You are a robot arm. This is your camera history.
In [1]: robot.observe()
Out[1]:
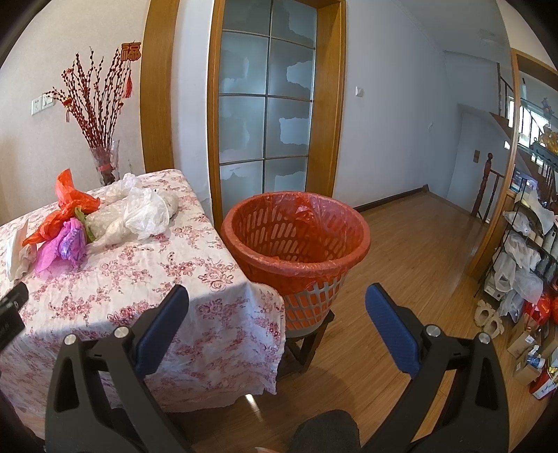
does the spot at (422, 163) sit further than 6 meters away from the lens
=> No
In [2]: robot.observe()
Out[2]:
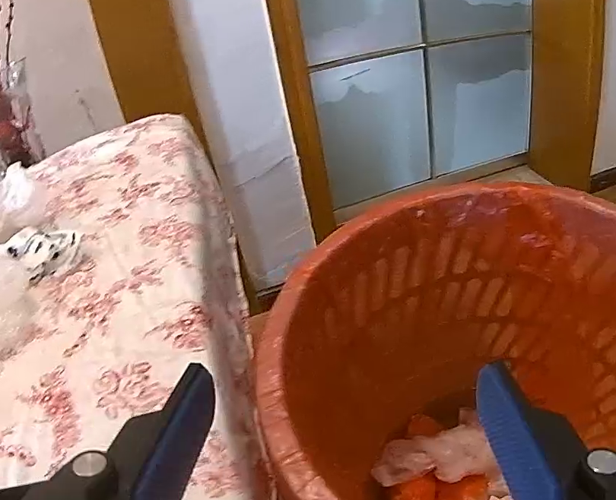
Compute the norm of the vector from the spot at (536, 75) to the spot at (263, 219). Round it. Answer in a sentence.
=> As the crow flies, the spot at (536, 75) to the spot at (263, 219) is 1.1 meters.
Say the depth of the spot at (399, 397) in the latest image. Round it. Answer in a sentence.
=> The spot at (399, 397) in the latest image has a depth from the camera of 0.4 meters.
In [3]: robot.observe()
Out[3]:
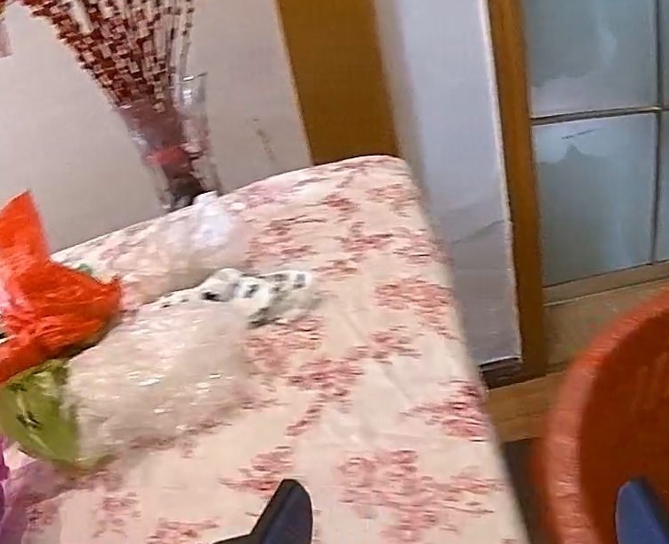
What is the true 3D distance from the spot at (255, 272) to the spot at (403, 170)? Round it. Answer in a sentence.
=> Going straight from the spot at (255, 272) to the spot at (403, 170) covers 0.2 meters.
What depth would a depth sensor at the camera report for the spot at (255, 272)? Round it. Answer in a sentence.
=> The range from the camera to the spot at (255, 272) is 0.4 meters.
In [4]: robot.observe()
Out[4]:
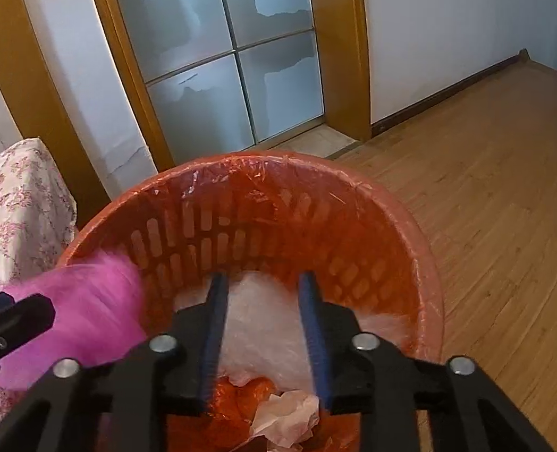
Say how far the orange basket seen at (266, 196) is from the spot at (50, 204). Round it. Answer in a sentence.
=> The actual distance between the orange basket seen at (266, 196) and the spot at (50, 204) is close to 0.3 meters.
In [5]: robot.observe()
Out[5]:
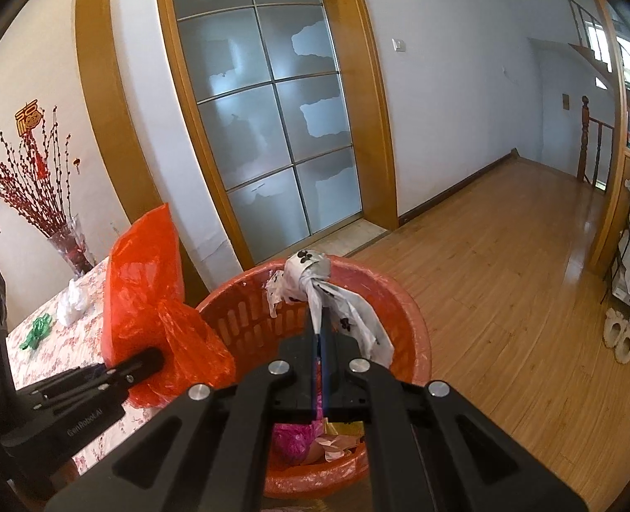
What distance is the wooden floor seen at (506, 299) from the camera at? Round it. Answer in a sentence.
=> The distance between the lens and the wooden floor seen at (506, 299) is 1.0 meters.
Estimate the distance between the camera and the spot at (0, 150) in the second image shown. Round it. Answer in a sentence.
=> The image puts the spot at (0, 150) in the second image shown at a depth of 0.6 meters.
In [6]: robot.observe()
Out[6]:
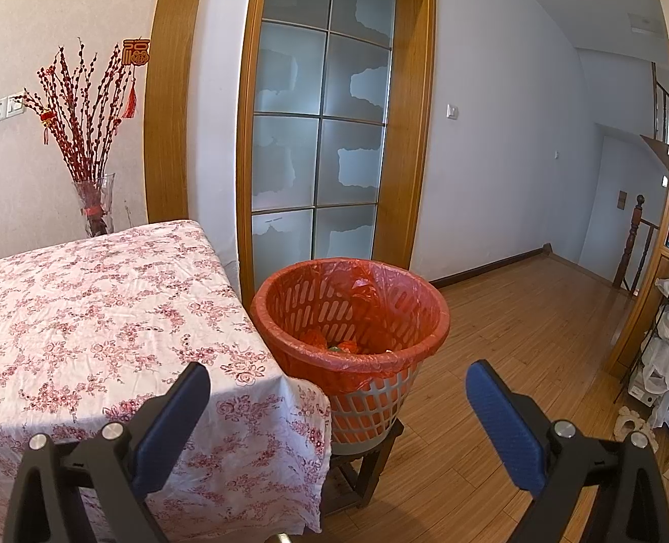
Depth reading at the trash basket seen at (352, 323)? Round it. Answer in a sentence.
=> In camera coordinates, the trash basket seen at (352, 323) has a depth of 0.6 meters.
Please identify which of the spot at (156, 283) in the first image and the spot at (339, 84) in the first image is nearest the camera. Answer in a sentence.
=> The spot at (156, 283) in the first image and the spot at (339, 84) in the first image differ in depth, and the closer of them is the spot at (156, 283) in the first image.
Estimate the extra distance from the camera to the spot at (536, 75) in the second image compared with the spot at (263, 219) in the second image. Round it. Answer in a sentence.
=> Relative to the camera, the spot at (536, 75) in the second image is deeper than the spot at (263, 219) in the second image by 0.3 meters.
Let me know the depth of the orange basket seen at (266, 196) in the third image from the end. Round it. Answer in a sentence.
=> The orange basket seen at (266, 196) in the third image from the end lies at roughly 0.3 meters from the camera.
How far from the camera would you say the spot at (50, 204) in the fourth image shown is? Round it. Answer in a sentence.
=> The depth of the spot at (50, 204) in the fourth image shown is 0.4 meters.
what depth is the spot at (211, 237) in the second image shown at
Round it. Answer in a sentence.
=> The distance between the lens and the spot at (211, 237) in the second image shown is 0.4 meters.
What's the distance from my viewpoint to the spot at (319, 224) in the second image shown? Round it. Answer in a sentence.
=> From the lens, the spot at (319, 224) in the second image shown is about 1.3 meters away.
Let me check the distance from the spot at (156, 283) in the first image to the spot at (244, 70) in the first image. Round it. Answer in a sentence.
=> The direct distance between the spot at (156, 283) in the first image and the spot at (244, 70) in the first image works out to 1.5 meters.
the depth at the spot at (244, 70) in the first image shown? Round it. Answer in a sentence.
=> Judging by eye, the spot at (244, 70) in the first image shown is 1.2 meters from the camera.
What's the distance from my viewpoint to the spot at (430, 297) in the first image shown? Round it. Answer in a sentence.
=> Seen from the camera, the spot at (430, 297) in the first image shown lies at a depth of 1.2 meters.
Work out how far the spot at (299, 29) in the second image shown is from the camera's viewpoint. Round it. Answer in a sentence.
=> From the lens, the spot at (299, 29) in the second image shown is about 0.9 meters away.
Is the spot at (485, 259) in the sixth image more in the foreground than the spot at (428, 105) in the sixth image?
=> No
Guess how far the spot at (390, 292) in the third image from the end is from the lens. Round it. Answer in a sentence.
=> From where the picture was taken, the spot at (390, 292) in the third image from the end is about 0.2 meters away.
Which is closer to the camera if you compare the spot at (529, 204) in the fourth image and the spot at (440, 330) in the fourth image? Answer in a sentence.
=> Comparing the spot at (529, 204) in the fourth image and the spot at (440, 330) in the fourth image, the smaller distance from the camera belongs to the spot at (440, 330) in the fourth image.
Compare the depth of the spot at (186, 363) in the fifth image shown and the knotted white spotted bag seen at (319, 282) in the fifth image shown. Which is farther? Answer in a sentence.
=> From the camera's viewpoint, the farther of the spot at (186, 363) in the fifth image shown and the knotted white spotted bag seen at (319, 282) in the fifth image shown is the spot at (186, 363) in the fifth image shown.
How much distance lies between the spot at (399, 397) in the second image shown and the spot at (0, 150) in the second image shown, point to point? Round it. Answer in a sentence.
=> From the spot at (399, 397) in the second image shown to the spot at (0, 150) in the second image shown it is 0.7 meters.
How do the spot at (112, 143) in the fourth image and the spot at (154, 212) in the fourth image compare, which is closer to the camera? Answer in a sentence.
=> Of the spot at (154, 212) in the fourth image and the spot at (112, 143) in the fourth image, the one nearer the lens is the spot at (154, 212) in the fourth image.
